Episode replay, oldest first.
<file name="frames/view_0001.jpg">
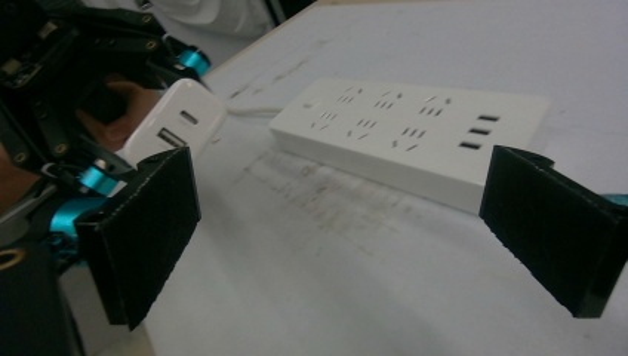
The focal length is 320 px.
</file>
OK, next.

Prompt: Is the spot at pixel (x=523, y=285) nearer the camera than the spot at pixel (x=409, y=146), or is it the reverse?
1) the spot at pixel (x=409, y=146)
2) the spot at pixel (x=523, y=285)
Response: 2)

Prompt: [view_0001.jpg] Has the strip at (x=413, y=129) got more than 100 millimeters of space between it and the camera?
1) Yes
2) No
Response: 1)

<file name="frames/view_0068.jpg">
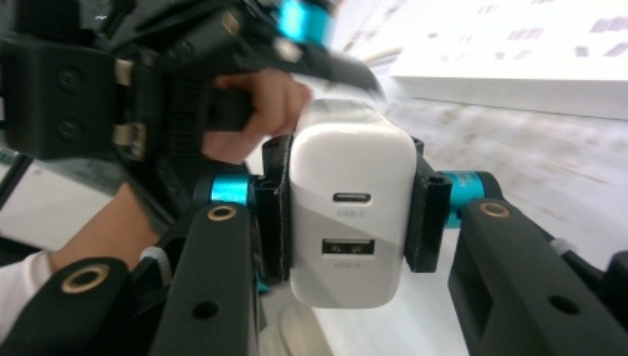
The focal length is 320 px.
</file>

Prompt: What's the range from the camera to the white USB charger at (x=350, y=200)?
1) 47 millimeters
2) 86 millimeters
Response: 2)

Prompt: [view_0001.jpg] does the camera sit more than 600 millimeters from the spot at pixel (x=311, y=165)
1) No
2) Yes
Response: 1)

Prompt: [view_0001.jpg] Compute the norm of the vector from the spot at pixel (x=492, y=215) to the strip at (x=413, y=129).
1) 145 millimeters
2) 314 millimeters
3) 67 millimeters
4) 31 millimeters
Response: 1)

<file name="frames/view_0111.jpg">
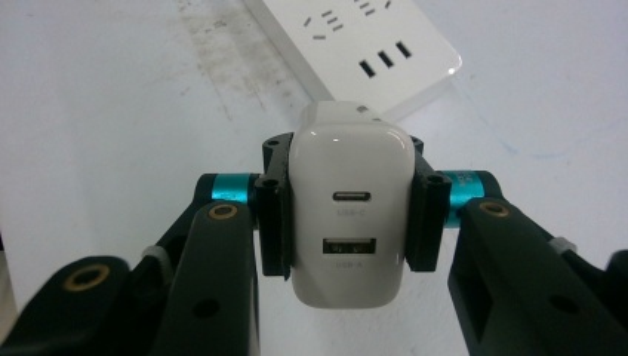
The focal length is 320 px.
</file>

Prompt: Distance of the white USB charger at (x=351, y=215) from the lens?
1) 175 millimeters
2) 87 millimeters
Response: 2)

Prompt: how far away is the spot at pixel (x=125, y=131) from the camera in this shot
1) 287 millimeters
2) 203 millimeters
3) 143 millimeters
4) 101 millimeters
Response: 2)

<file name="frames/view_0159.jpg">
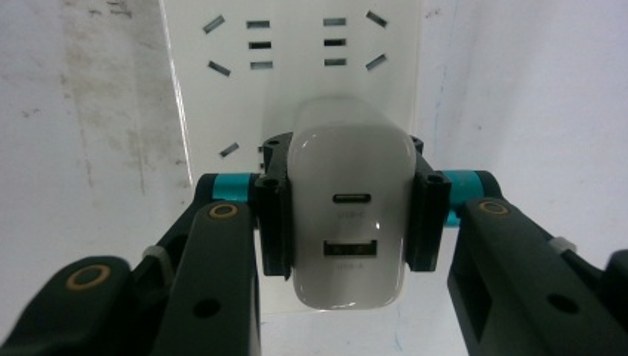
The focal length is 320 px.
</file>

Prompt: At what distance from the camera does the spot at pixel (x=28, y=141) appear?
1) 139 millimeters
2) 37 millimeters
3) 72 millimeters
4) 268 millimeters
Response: 1)

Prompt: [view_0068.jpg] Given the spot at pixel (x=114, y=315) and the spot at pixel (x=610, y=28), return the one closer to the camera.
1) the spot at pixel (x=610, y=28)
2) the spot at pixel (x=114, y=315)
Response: 2)

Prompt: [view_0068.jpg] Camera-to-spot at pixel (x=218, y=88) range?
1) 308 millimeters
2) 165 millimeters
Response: 2)

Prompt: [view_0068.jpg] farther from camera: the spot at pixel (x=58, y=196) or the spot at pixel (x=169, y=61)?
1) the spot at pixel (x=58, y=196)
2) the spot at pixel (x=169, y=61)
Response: 1)

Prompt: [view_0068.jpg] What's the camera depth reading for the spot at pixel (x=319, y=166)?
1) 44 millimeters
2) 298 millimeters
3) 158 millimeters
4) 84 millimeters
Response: 4)

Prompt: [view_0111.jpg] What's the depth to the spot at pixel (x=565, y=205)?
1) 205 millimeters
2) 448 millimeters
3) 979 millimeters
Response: 1)

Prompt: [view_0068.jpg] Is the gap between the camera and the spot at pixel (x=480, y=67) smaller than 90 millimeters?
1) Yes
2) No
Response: 2)

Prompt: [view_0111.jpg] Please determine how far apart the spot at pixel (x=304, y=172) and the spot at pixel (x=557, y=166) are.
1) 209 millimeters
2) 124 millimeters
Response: 1)

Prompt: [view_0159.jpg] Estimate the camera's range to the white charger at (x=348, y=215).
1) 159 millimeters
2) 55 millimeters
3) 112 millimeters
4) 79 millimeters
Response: 4)

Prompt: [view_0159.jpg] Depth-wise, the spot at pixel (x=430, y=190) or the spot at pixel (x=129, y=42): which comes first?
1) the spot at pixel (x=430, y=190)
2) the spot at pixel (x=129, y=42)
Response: 1)

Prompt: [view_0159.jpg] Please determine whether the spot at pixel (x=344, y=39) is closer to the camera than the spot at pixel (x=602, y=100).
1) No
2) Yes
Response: 2)

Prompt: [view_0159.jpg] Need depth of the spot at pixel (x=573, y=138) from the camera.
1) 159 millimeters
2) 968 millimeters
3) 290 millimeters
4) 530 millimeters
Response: 1)

